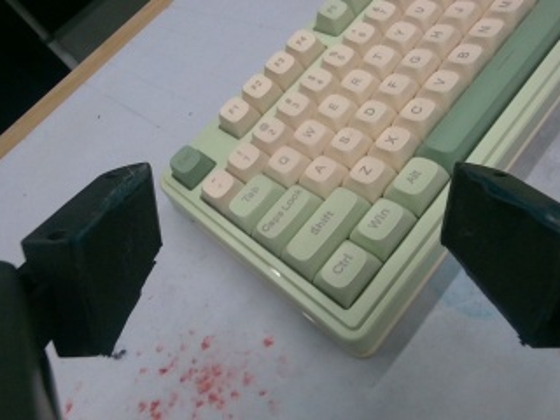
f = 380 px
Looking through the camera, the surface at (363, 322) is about 0.14 meters away.
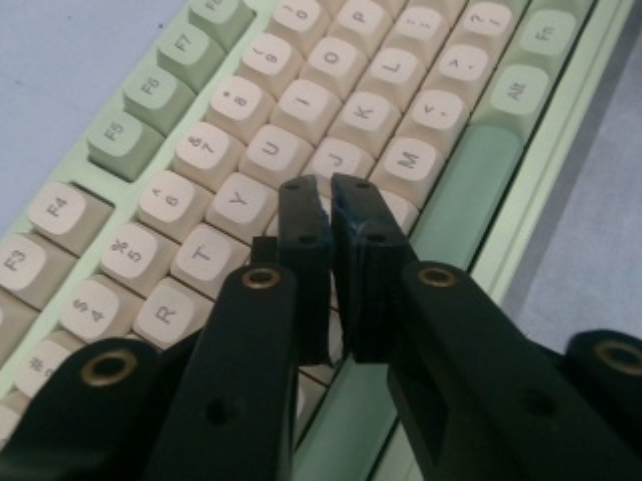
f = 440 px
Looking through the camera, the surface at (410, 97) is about 0.14 meters away.
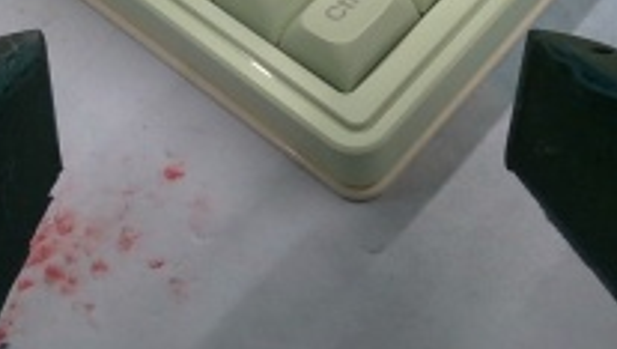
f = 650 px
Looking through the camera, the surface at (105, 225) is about 0.14 meters away.
